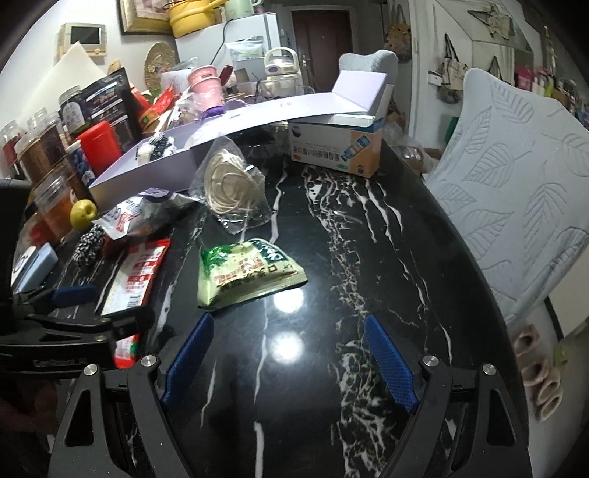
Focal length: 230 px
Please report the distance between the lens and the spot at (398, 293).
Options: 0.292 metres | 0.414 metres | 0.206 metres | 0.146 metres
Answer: 0.146 metres
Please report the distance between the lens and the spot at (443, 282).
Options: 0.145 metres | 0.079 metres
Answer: 0.145 metres
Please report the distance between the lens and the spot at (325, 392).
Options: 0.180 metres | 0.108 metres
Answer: 0.108 metres
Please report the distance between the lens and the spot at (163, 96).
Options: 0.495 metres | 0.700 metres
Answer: 0.495 metres
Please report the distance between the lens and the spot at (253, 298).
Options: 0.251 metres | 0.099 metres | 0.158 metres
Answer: 0.158 metres
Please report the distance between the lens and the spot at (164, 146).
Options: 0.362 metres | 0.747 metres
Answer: 0.362 metres
